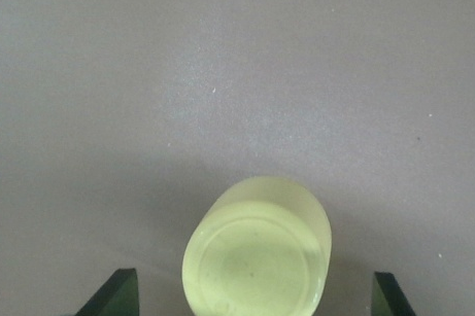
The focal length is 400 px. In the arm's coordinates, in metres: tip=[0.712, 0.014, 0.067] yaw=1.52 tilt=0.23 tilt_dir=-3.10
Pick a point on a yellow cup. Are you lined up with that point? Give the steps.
Yellow cup: pixel (259, 275)
Going straight down, the gripper lands at: (258, 282)
Offset right in the image ≈ 0.002 m
Offset up in the image ≈ 0.006 m
Image right, in the arm's axes = (cos(yaw), sin(yaw)) = (cos(1.52), sin(1.52)) = (0.051, 0.999)
Image up, in the arm's axes = (-sin(yaw), cos(yaw)) = (-0.999, 0.051)
Move = offset right × image right + offset up × image up = 0.002 × (0.051, 0.999) + 0.006 × (-0.999, 0.051) = (-0.006, 0.002) m
Goal = tip + move = (0.712, 0.014) + (-0.006, 0.002) = (0.706, 0.016) m
Distance to move = √((-0.006)² + 0.002²) = 0.006 m
Lined up (within 0.02 m)? 0.006 < 0.02, so yes
